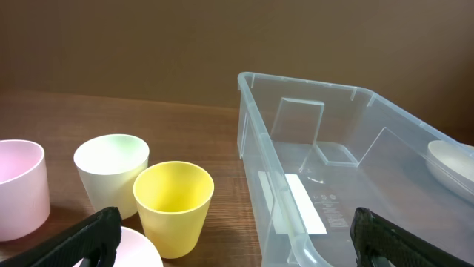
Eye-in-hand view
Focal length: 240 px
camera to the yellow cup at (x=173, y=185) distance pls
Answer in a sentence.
I'd estimate 27.1 cm.

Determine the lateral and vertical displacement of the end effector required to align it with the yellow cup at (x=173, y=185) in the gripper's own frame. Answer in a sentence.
It's 7.2 cm to the left and 9.9 cm down.

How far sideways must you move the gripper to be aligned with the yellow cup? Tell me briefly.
Approximately 7.2 cm to the left.

